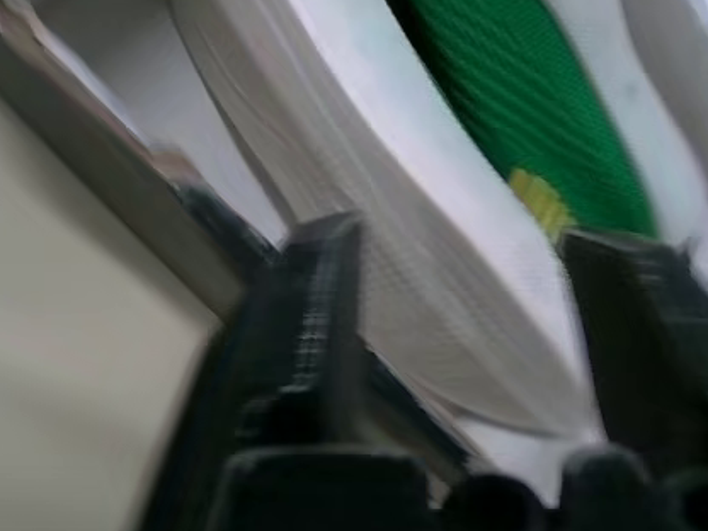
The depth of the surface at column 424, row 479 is 0.058 metres.
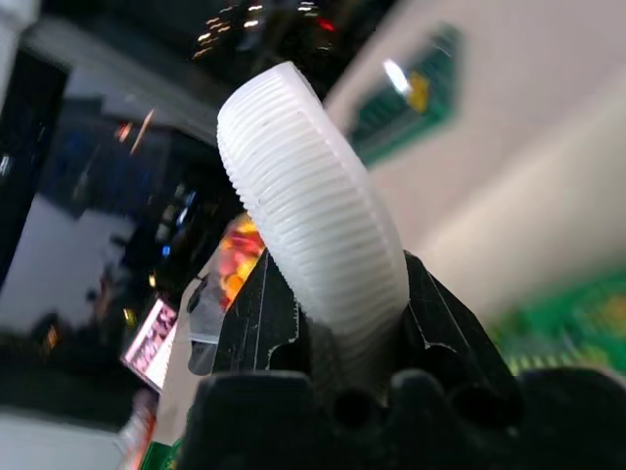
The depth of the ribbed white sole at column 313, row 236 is 0.059 metres.
